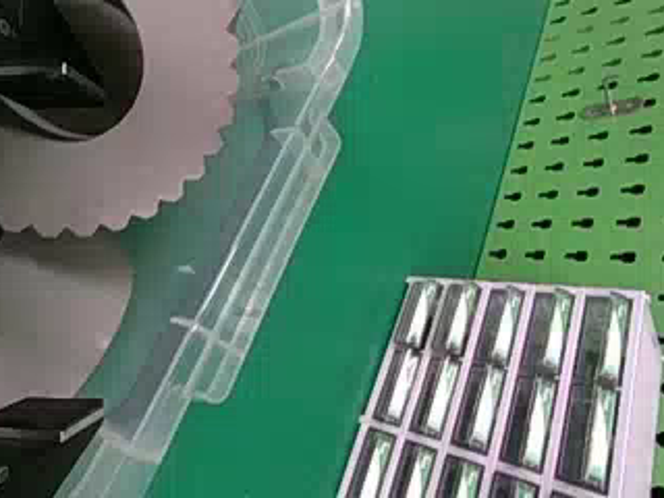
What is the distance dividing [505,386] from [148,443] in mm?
323

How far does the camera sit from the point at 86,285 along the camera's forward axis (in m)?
0.166

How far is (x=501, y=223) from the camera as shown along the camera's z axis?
0.665m

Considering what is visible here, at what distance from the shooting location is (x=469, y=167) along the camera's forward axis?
2.062 ft

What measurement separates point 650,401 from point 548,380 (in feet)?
0.384

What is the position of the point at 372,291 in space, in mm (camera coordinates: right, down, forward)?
(41, 44, 468)

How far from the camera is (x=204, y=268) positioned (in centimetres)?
17.2

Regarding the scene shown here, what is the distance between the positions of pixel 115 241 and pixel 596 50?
823mm

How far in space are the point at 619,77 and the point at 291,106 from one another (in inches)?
26.88

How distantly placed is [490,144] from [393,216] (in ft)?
0.905

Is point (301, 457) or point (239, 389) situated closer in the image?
point (239, 389)

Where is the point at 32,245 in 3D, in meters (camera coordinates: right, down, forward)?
(-0.107, -0.001, 0.155)

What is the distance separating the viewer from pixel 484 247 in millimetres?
659

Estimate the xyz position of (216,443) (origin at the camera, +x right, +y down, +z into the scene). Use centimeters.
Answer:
(-8.6, 14.5, 32.8)

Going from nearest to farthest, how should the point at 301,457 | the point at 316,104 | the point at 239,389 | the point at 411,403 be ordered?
1. the point at 316,104
2. the point at 239,389
3. the point at 301,457
4. the point at 411,403

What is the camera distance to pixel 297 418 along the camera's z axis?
389 millimetres

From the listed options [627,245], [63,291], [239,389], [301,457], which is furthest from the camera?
[627,245]

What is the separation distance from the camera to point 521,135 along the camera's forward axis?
0.732m

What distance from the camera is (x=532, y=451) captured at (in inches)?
13.72

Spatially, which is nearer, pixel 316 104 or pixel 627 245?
pixel 316 104

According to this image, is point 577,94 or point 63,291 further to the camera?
point 577,94

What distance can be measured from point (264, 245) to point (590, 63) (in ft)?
2.504

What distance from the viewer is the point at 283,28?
0.787ft
